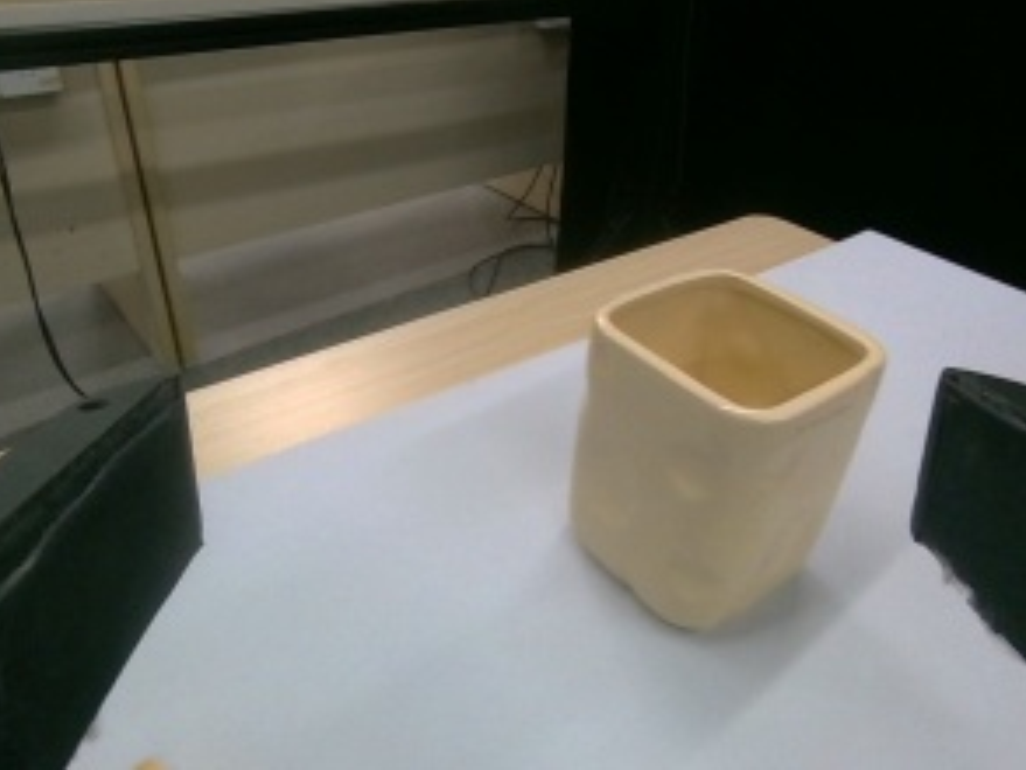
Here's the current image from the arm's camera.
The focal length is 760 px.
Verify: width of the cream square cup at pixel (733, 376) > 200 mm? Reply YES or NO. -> NO
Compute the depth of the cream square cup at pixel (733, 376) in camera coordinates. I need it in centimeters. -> The cream square cup at pixel (733, 376) lies at roughly 32.2 cm from the camera.
